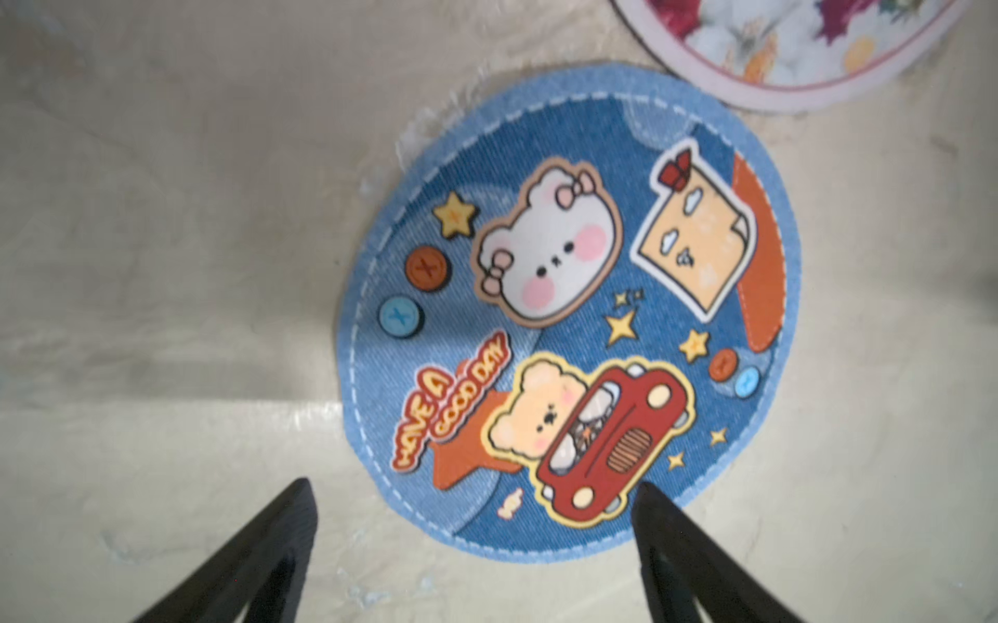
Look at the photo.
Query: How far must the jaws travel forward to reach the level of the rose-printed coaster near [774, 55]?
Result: 69 mm in the pointing direction.
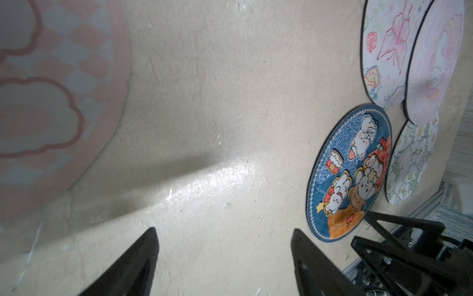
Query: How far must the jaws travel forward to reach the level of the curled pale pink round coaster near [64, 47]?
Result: 25 mm in the pointing direction.
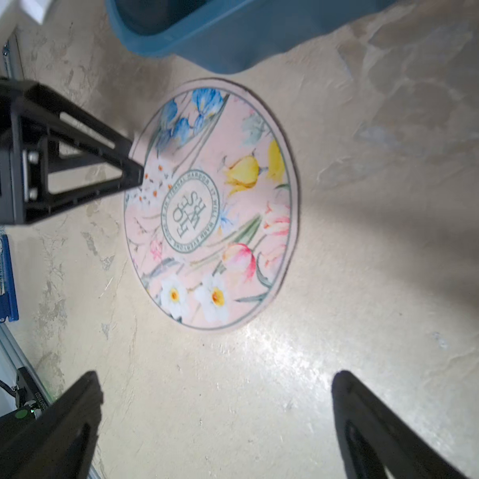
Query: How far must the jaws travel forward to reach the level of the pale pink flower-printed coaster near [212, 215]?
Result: 126 mm in the pointing direction.
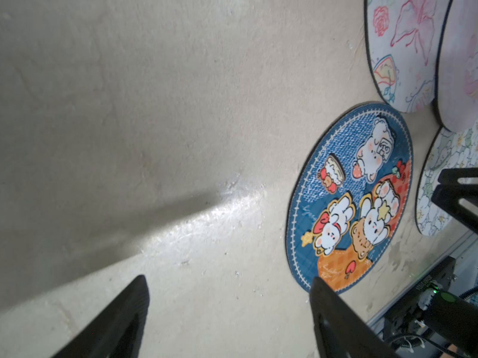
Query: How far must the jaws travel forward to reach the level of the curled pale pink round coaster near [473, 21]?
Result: 192 mm in the pointing direction.
